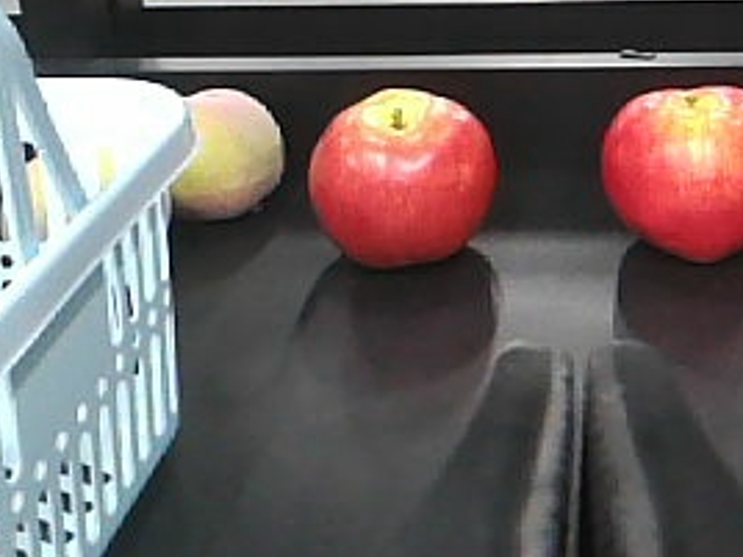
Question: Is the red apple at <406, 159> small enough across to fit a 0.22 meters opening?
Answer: yes

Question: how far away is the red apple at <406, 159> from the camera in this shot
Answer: 0.695 meters

